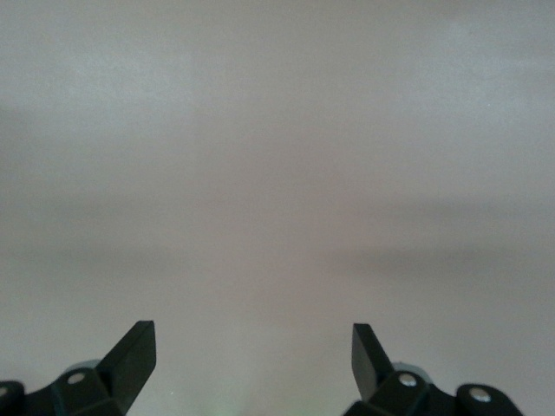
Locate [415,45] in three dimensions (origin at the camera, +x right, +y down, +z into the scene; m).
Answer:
(0.186, -0.224, 0.454)

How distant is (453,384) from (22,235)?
29.24 inches

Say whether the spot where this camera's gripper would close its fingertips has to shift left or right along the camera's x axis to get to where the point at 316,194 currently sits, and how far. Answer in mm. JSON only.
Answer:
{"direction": "right", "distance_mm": 65}

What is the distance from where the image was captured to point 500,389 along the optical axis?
552 millimetres

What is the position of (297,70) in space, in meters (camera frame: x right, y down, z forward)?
(0.024, -0.194, 0.467)

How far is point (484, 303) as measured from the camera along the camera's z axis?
1.724ft

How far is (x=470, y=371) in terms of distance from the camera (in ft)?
1.80

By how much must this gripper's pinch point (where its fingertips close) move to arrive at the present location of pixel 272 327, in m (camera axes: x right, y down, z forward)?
(-0.001, 0.133, 0.383)

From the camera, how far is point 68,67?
0.47m

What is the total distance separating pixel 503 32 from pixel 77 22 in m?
0.58

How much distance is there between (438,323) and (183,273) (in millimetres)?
416

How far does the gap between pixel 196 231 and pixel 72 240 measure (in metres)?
0.20

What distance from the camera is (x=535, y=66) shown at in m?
0.45

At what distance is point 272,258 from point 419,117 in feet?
0.98

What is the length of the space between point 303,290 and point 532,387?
41.4cm

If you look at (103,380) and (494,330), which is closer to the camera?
(103,380)

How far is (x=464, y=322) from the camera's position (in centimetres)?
53.3

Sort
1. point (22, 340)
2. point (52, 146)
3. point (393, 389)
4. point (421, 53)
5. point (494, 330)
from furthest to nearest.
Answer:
point (22, 340), point (494, 330), point (52, 146), point (421, 53), point (393, 389)

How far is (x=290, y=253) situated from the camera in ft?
1.70

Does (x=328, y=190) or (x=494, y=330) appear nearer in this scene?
(x=328, y=190)

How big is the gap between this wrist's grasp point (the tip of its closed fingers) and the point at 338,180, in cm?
36.1

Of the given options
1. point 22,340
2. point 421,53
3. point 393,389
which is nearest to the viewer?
point 393,389

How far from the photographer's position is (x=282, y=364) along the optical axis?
561 millimetres

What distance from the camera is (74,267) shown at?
53.8 cm

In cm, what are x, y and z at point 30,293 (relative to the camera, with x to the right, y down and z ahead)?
(-41.2, 13.9, 55.0)

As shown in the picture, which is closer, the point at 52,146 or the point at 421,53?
the point at 421,53

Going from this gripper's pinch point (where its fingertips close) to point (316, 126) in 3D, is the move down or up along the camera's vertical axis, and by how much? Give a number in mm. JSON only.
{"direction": "up", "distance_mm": 178}
